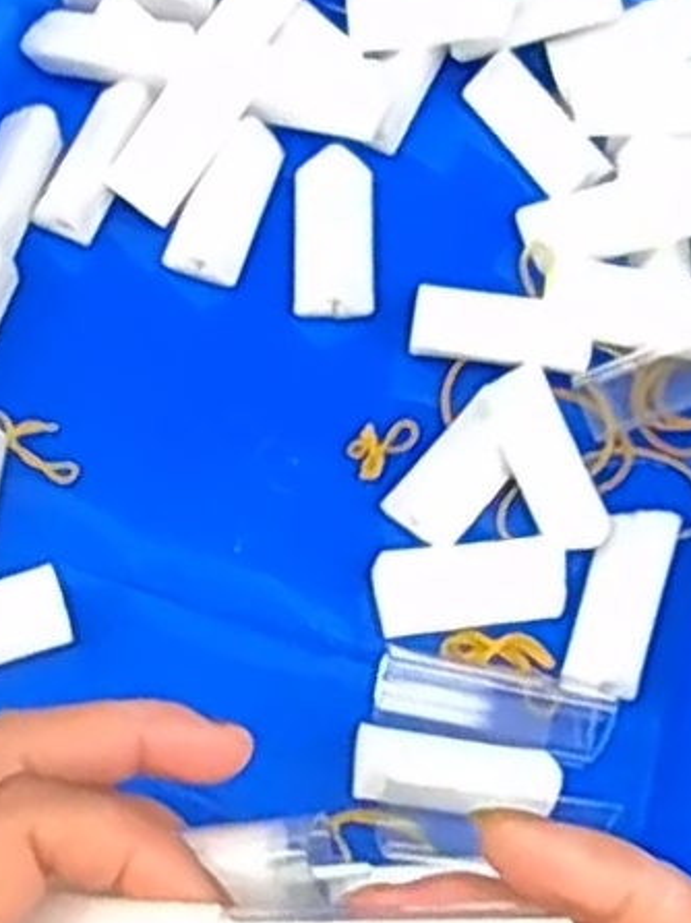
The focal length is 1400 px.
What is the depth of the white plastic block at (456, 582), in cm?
34.7
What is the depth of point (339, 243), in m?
0.379
